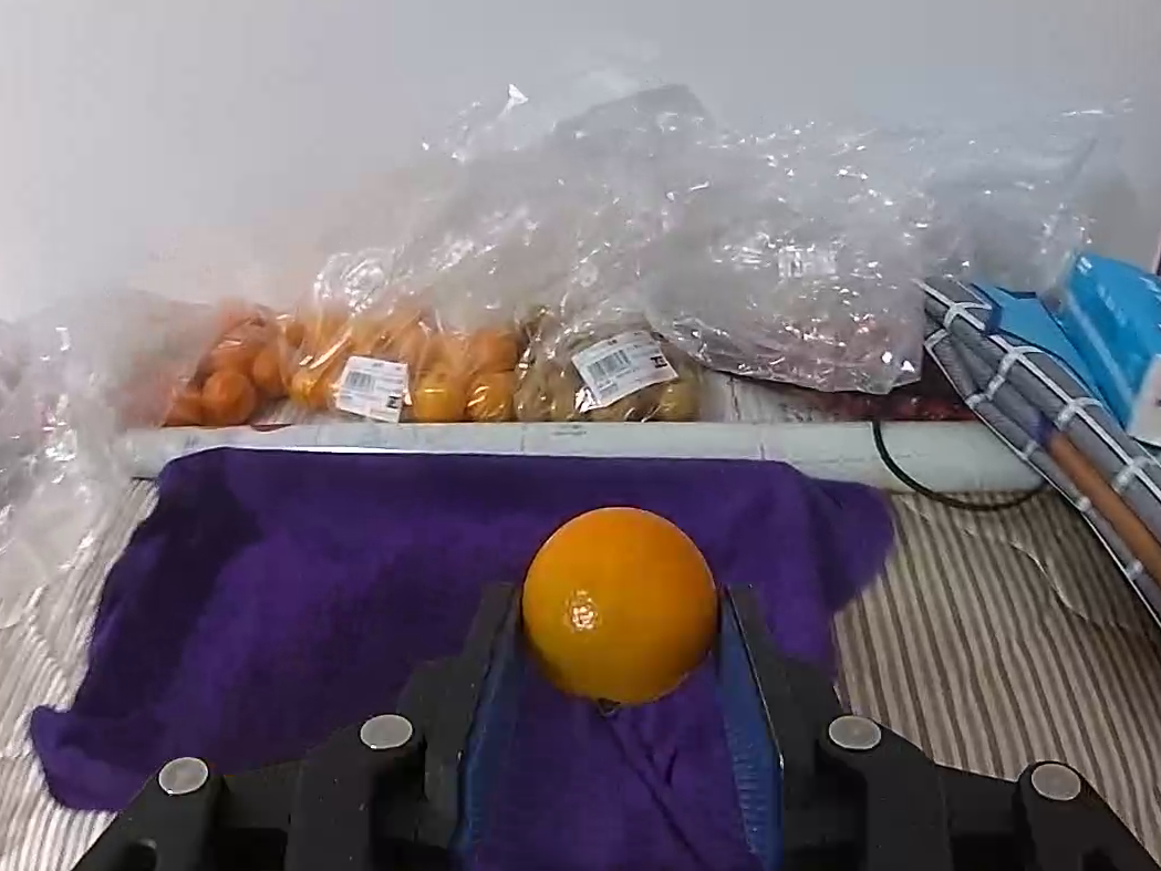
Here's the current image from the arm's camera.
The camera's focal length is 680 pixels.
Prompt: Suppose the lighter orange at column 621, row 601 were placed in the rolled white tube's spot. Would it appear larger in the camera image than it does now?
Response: no

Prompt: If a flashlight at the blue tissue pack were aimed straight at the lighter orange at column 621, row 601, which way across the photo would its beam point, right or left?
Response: left

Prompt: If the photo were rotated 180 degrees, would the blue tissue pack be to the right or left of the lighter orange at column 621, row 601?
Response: left

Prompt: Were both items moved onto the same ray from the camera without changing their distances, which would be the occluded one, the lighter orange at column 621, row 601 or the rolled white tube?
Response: the rolled white tube

